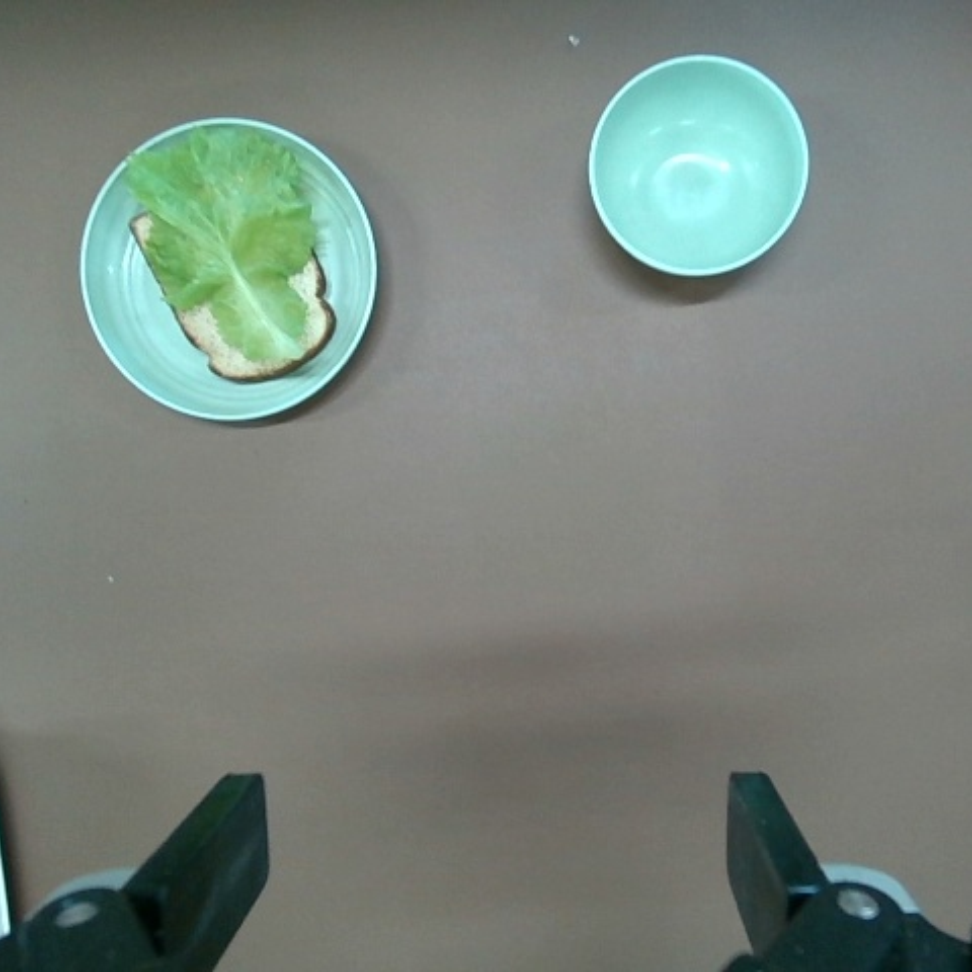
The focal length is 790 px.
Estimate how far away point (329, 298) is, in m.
0.538
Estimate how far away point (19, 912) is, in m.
0.568
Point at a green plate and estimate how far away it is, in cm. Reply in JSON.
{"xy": [130, 318], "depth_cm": 53.1}
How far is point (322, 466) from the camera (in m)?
0.548
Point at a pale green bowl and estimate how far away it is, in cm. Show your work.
Location: (697, 160)
Opposite edges: (698, 55), (698, 276)
Apparent size = 276 - 55 = 221 px
Real size ≈ 13.3 cm
Distance from the camera = focal length · real size / apparent size = 790 · 13.3 / 221 = 47.5 cm
